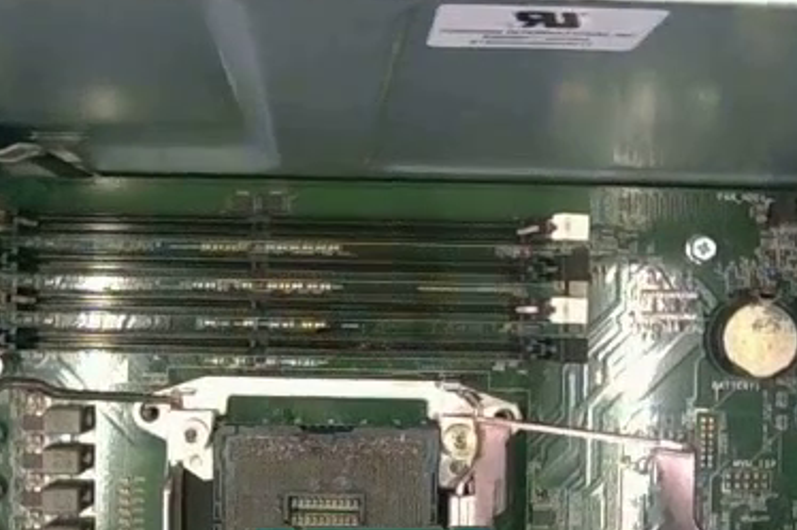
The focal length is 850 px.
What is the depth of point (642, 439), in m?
0.23
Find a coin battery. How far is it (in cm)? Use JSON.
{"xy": [757, 335], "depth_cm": 22.1}
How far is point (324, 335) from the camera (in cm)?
22.6
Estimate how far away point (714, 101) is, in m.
0.15
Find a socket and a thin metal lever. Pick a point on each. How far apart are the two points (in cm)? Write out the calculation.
Socket: pixel (324, 482), depth ≈ 22.4 cm
Thin metal lever: pixel (602, 428), depth ≈ 22.7 cm
Offset across the image ≈ 7.6 cm
Depth offset = 22.7 - 22.4 = 0.3 cm
Straight-line distance = sqrt(offset across the image^2 + depth offset^2) = sqrt(7.6^2 + 0.3^2) = 7.6 cm
